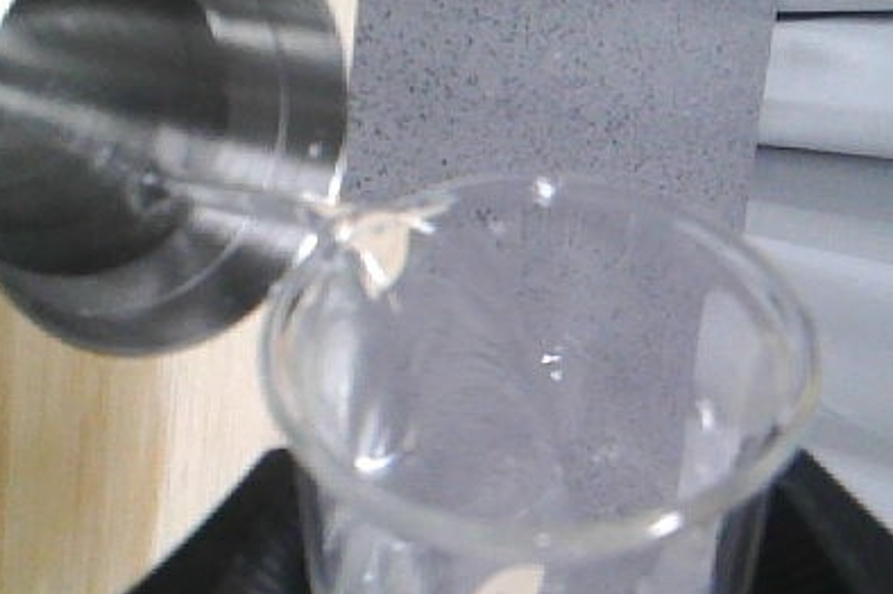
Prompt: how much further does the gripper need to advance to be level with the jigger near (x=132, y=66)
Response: 3.3 cm.

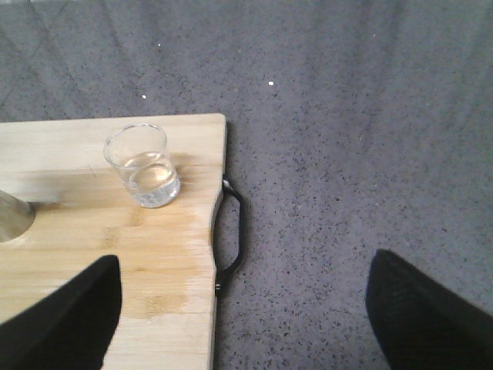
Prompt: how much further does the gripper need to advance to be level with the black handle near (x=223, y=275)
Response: 14.7 cm.

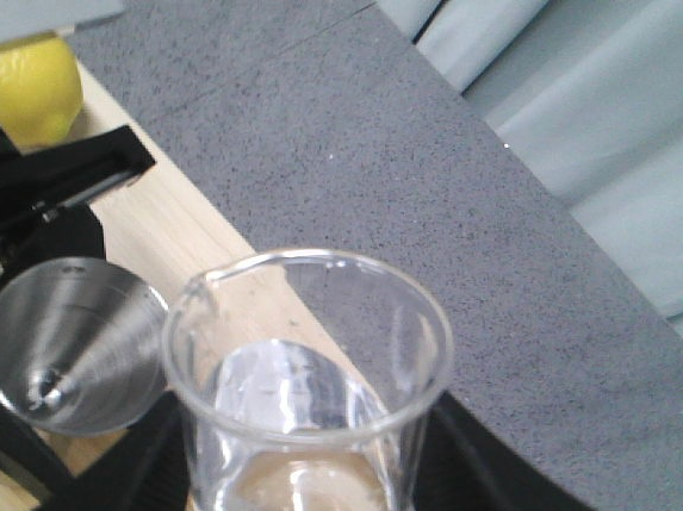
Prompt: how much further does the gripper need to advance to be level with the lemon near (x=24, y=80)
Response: 18.1 cm.

